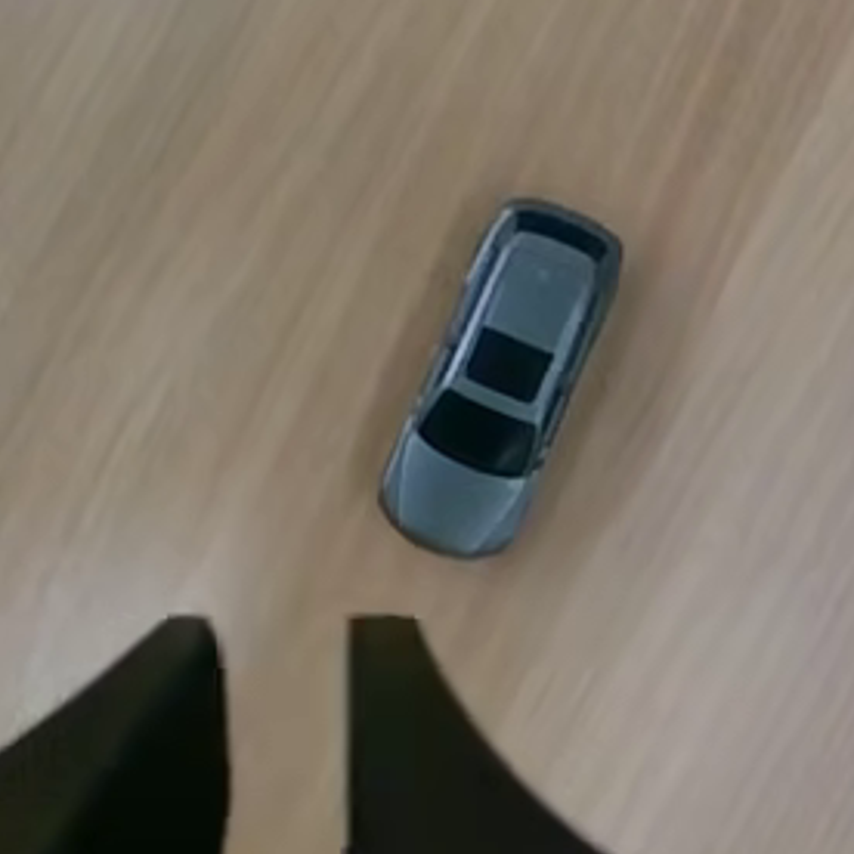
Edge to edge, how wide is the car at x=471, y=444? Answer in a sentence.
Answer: I'd estimate 2.5 centimeters.
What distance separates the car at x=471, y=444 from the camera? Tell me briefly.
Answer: Approximately 22.4 centimeters.
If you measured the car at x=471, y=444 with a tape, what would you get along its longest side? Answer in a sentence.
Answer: I'd say 6.9 centimeters.
